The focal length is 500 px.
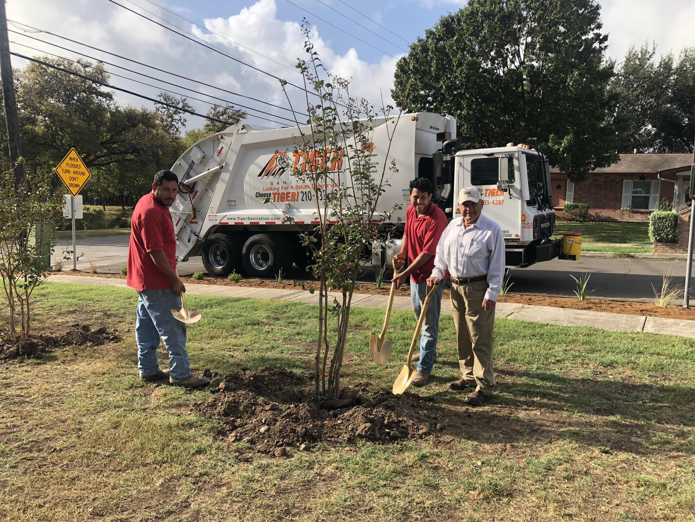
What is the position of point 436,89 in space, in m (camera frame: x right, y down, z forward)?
(3.60, -6.93, 20.22)

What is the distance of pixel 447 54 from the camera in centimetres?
2027

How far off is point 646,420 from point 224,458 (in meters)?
3.12

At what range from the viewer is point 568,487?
2896 mm

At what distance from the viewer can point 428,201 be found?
467 centimetres

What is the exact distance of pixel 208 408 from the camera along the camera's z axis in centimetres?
398

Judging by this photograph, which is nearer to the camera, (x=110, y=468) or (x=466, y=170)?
(x=110, y=468)

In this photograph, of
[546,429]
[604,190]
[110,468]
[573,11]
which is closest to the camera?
[110,468]

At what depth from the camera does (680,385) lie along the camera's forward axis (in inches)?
175

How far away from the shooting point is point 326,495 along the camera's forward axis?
2.83m

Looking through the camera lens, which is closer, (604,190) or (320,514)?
(320,514)

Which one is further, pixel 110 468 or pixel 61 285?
pixel 61 285

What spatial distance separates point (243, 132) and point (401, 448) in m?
9.56

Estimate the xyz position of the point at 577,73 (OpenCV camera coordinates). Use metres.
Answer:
(8.49, -6.90, 18.41)

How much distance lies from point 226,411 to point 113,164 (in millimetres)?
36114

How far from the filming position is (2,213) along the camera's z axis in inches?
218

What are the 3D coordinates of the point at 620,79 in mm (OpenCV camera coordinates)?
(20092, -13390, 36719)

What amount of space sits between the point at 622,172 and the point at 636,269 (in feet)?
59.1

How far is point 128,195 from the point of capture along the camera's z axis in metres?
54.4

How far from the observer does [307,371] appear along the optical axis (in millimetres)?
4941

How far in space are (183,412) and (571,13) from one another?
2099 centimetres

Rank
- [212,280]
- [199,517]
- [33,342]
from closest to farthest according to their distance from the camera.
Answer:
[199,517] → [33,342] → [212,280]

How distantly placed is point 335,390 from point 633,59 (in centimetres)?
4272
